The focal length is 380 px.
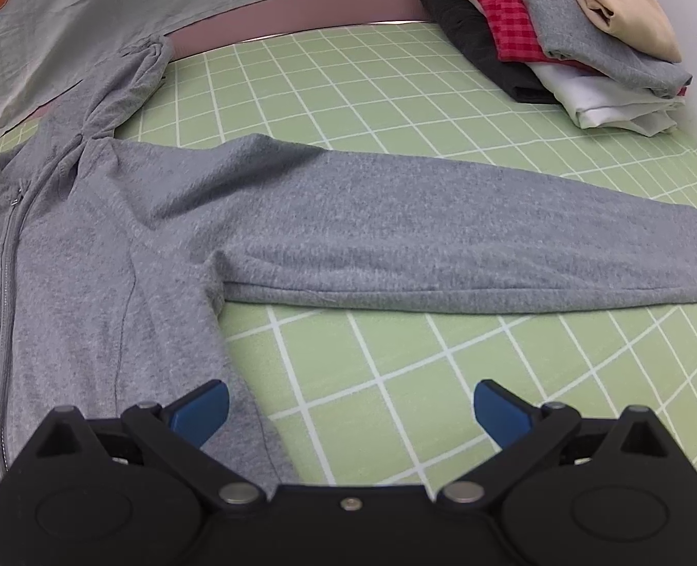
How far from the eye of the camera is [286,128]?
0.984 feet

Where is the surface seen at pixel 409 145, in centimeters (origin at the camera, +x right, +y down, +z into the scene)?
(4.9, -11.0, 29.0)

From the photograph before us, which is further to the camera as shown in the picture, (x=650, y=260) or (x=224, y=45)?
(x=224, y=45)

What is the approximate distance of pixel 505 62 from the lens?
0.340 m

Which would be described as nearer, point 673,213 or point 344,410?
point 344,410

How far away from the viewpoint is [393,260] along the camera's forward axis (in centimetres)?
20.5

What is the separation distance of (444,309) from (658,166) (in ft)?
1.124

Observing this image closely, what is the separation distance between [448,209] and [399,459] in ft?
0.524

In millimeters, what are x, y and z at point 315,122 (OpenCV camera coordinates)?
(-28, -136, 305)

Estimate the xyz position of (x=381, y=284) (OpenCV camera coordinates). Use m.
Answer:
(0.017, 0.001, 0.199)

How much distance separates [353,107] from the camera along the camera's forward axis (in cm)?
32.0

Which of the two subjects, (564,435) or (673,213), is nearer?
(564,435)

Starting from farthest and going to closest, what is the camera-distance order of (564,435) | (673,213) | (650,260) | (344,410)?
(673,213) → (650,260) → (344,410) → (564,435)

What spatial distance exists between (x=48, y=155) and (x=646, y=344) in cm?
51.0

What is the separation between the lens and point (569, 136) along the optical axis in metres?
0.315

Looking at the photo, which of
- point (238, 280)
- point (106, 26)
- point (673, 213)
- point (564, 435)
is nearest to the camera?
point (564, 435)

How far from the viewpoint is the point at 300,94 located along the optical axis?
0.334m

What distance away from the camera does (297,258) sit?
21.2cm

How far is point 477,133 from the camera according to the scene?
304 mm

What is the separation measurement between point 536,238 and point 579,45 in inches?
8.63

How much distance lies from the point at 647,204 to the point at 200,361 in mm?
366

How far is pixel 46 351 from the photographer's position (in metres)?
0.176

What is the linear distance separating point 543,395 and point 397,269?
0.104m
